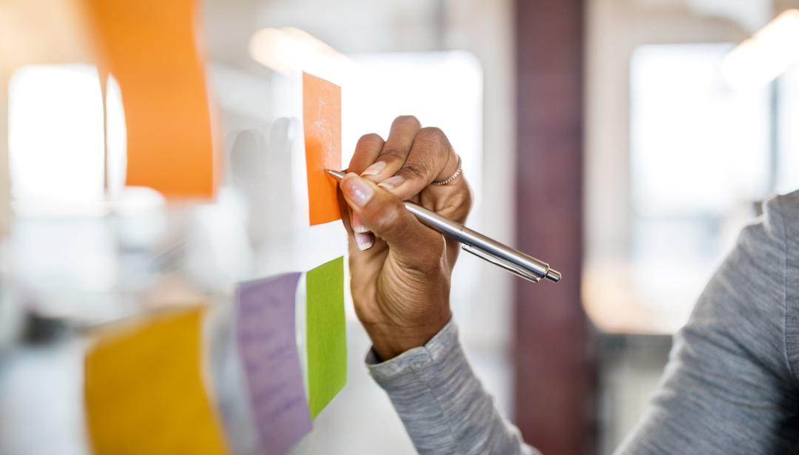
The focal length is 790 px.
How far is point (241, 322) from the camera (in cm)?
33.7
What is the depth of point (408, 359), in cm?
43.6
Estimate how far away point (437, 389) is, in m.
0.444
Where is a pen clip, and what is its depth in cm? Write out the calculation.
Location: (502, 264)
Opposite edges: (461, 245), (539, 280)
Apparent span = sqrt((539 - 461)^2 + (280 - 245)^2) = 85 px
Real span ≈ 4.5 cm
Distance from the camera = focal length * real span / apparent span = 790 * 4.5 / 85 = 41.8 cm
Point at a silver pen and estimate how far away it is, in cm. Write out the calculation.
Location: (480, 243)
Opposite edges: (325, 169), (557, 281)
Apparent span = sqrt((557 - 325)^2 + (281 - 169)^2) = 258 px
Real span ≈ 12.9 cm
Distance from the camera = focal length * real span / apparent span = 790 * 12.9 / 258 = 39.5 cm
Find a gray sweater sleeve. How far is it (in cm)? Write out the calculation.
Location: (444, 401)
Opposite edges: (369, 353), (535, 453)
Apparent span = sqrt((535 - 369)^2 + (453 - 353)^2) = 194 px
Real span ≈ 11.2 cm
Distance from the camera = focal length * real span / apparent span = 790 * 11.2 / 194 = 45.6 cm
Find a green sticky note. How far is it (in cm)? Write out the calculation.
Location: (326, 333)
Opposite edges: (315, 417), (328, 263)
Apparent span = sqrt((328 - 315)^2 + (417 - 263)^2) = 155 px
Real span ≈ 8.0 cm
Distance from the camera = focal length * real span / apparent span = 790 * 8.0 / 155 = 40.8 cm
